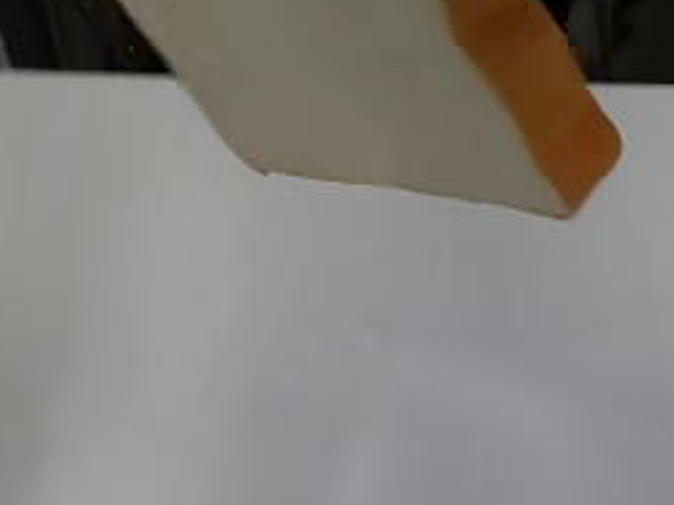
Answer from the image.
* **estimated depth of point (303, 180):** 52.7 centimeters
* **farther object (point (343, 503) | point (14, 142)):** point (14, 142)
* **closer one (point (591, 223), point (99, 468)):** point (99, 468)
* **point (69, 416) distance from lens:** 41.2 centimeters
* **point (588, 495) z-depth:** 37.8 centimeters
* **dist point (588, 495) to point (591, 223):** 17.7 centimeters
